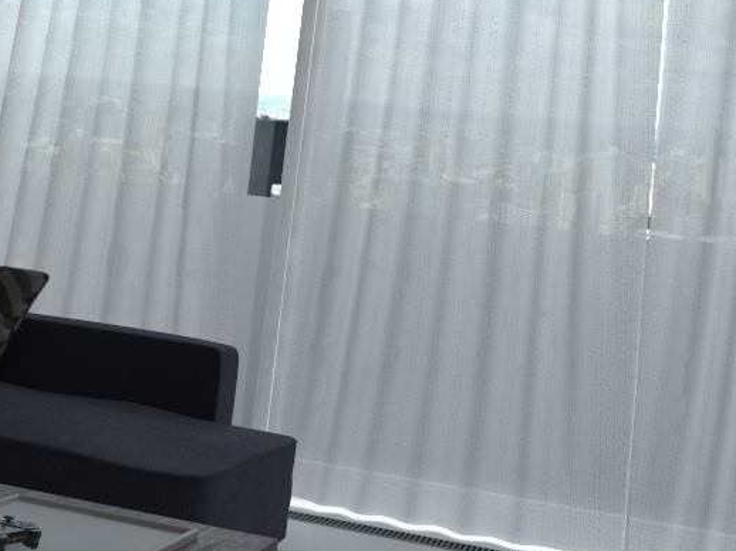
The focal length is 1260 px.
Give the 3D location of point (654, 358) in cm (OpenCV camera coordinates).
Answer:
(85, 24, 393)

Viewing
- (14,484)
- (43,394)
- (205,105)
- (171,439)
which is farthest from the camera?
(205,105)

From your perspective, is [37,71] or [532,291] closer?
[532,291]

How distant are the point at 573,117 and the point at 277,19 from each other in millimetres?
1093

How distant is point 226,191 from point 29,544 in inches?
105

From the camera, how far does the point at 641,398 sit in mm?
3926

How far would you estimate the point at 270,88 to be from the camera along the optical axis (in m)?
4.34

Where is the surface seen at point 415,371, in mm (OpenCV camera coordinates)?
(146, 297, 4085)

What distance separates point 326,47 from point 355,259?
707 millimetres

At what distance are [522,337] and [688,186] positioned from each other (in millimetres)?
683

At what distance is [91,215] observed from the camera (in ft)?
14.3

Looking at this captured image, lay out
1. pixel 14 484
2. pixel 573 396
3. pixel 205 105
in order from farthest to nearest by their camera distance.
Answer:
1. pixel 205 105
2. pixel 573 396
3. pixel 14 484

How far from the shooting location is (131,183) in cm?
430

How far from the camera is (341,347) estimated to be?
13.6 ft

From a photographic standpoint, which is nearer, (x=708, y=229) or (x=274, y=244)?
(x=708, y=229)

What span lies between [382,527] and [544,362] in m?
0.70

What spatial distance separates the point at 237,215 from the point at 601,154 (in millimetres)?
1204

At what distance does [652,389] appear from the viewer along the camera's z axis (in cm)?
393

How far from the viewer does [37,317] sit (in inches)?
146

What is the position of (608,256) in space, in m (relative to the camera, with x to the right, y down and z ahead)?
(0.73, -0.07, 3.96)

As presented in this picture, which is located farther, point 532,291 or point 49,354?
point 532,291

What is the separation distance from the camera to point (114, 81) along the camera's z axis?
14.3 ft

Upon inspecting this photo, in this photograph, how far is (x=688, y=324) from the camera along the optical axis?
12.7 ft
